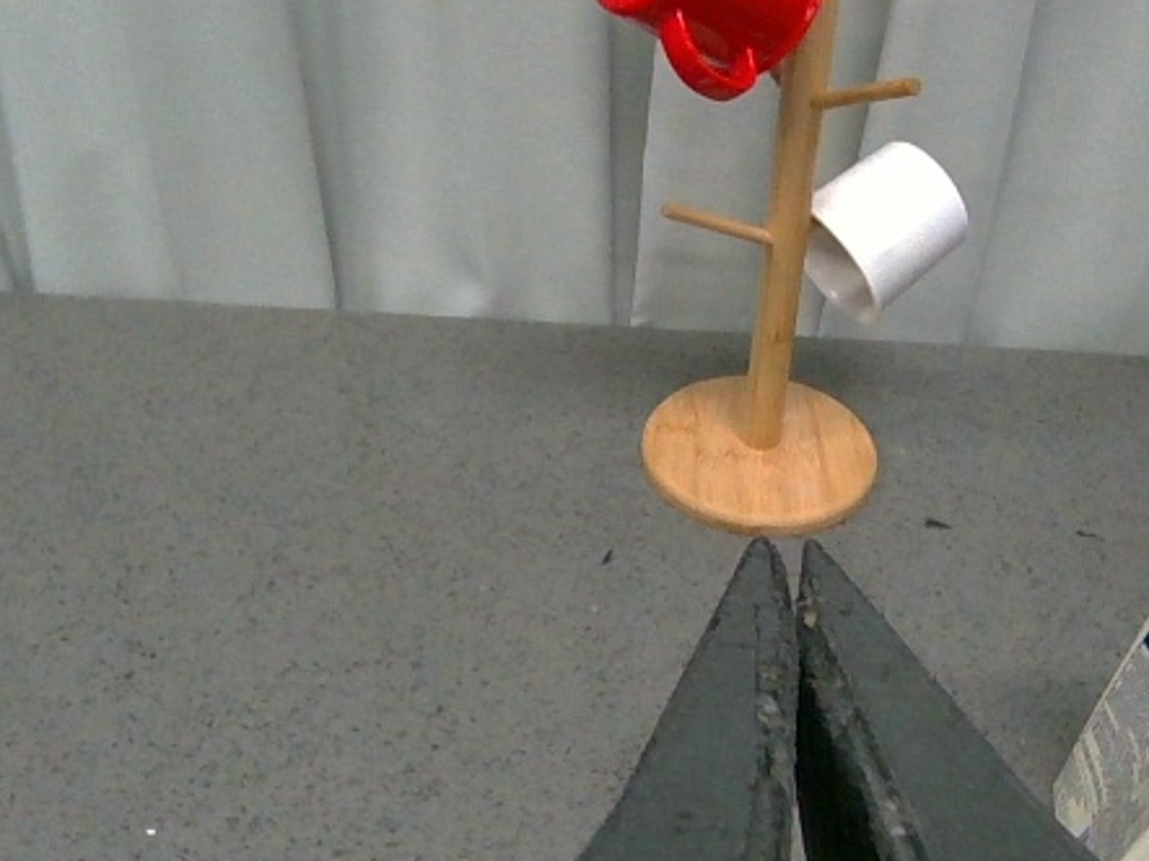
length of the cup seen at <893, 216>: 92 mm
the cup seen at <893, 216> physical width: 62 mm
